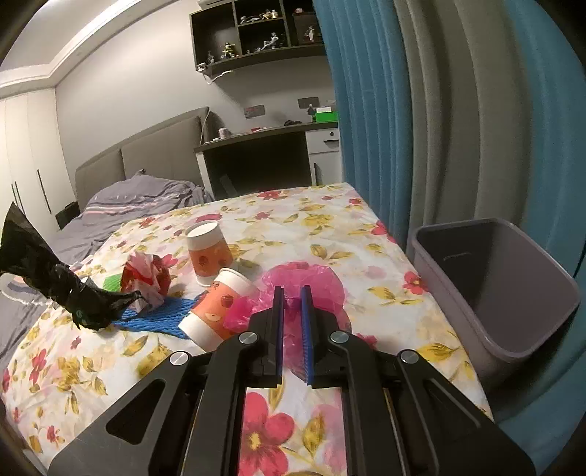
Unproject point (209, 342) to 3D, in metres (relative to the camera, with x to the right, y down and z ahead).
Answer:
(-0.073, 0.091, 0.178)

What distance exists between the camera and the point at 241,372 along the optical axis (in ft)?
0.211

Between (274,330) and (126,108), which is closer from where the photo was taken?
(274,330)

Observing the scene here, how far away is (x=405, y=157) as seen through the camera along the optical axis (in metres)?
0.493

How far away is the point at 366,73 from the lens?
0.622 m

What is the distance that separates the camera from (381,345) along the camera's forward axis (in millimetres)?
195

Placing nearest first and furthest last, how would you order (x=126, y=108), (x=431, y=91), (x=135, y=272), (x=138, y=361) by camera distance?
(x=138, y=361)
(x=135, y=272)
(x=431, y=91)
(x=126, y=108)

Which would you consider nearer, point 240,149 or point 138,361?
point 138,361

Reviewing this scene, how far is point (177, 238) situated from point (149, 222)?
0.251 m

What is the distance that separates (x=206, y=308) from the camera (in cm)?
19.7

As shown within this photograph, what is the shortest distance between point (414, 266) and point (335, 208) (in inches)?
9.35

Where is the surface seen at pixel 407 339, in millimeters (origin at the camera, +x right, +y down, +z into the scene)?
(118, 102, 193)

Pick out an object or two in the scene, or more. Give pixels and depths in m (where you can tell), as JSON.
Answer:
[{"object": "green box", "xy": [325, 116]}, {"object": "flowered sheet", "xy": [311, 219], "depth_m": 0.461}, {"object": "grey plastic bin", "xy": [494, 285]}, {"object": "padded grey headboard", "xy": [146, 157], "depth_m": 1.561}, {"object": "built-in desk", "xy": [263, 133], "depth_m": 1.284}]

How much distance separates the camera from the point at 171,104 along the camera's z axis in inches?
61.69

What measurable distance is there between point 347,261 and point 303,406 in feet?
0.697

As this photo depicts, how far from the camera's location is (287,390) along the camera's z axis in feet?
0.560

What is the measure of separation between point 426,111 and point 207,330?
535 mm

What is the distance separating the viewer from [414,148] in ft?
1.490
